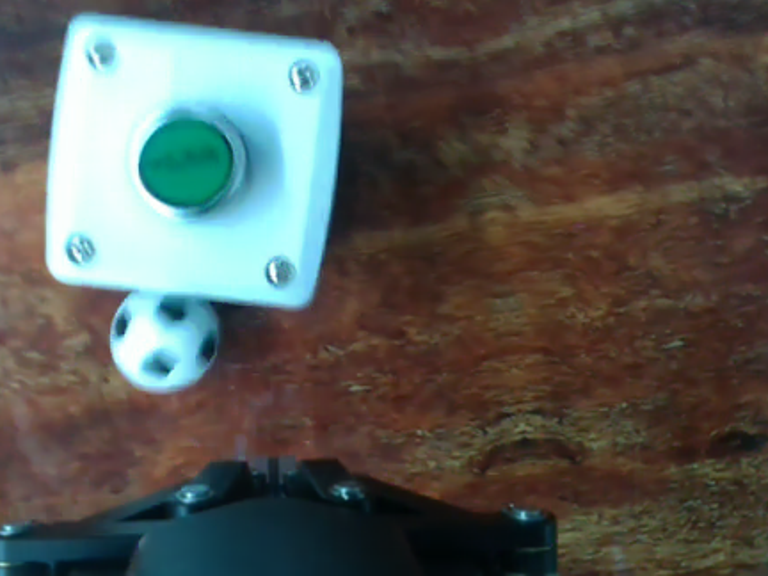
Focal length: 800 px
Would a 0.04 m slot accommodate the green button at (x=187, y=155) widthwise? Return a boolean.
True
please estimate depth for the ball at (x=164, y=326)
I'd say 0.245 m.
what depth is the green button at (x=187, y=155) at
Somewhere near 0.197 m.
